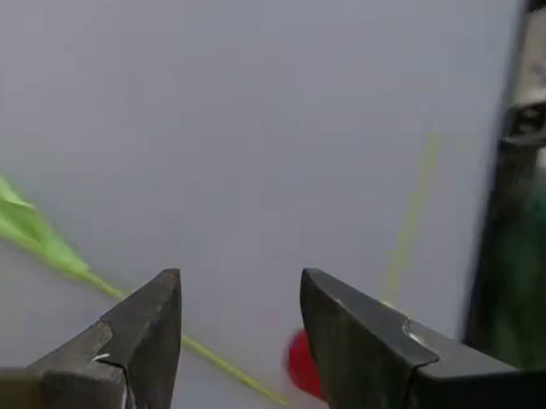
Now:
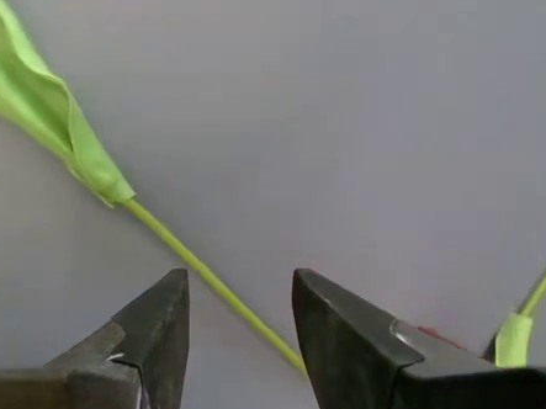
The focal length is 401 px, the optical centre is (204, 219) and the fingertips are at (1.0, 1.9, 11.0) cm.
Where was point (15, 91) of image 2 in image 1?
[1, 216]
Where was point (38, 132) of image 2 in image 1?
[18, 237]
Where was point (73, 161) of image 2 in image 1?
[42, 251]
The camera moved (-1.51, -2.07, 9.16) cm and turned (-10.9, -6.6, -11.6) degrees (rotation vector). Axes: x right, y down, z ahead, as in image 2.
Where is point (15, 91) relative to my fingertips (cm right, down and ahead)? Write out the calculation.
Match in image 1: (1, 216)
Lens distortion: small
Corrected for the turn = (1, 216) rotated by (10.9, 6.6, 11.6) degrees = (63, 105)
Disparity in x = 63 - 15 = 48 px
Pixels from centre = 63 - 204 = -141 px
Depth = (focal length × move right - pixels from centre × move ahead) / disparity = (401 × (-1.51) - (-141) × 9.16) / 48 = (-605.51 - (-1291.56)) / 48 = 686.05 / 48 = 14.3 cm
Right of the camera = (x - centre x) × depth / focal length = (15 - 204) × 14.3 / 401 = -6.7 cm
Down from the camera = (y - centre y) × depth / focal length = (91 - 219) × 14.3 / 401 = -4.6 cm
Offset = (right, down, depth) - fingertips = (-6.7, -4.6, 14.3) - (1.0, 1.9, 11.0) = (-7.7, -6.5, 3.3) cm
If I closed now, would that point be between the fingertips? no
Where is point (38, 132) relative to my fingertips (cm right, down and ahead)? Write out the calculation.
Match in image 1: (18, 237)
Lens distortion: small
Corrected for the turn = (18, 237) rotated by (10.9, 6.6, 11.6) degrees = (76, 129)
Disparity in x = 76 - 38 = 38 px
Pixels from centre = 76 - 204 = -128 px
Depth = (focal length × move right - pixels from centre × move ahead) / disparity = (401 × (-1.51) - (-128) × 9.16) / 38 = (-605.51 - (-1172.48)) / 38 = 566.97 / 38 = 14.9 cm
Right of the camera = (x - centre x) × depth / focal length = (38 - 204) × 14.9 / 401 = -6.2 cm
Down from the camera = (y - centre y) × depth / focal length = (132 - 219) × 14.9 / 401 = -3.2 cm
Offset = (right, down, depth) - fingertips = (-6.2, -3.2, 14.9) - (1.0, 1.9, 11.0) = (-7.2, -5.1, 3.9) cm
If I closed now, would that point be between the fingertips? no
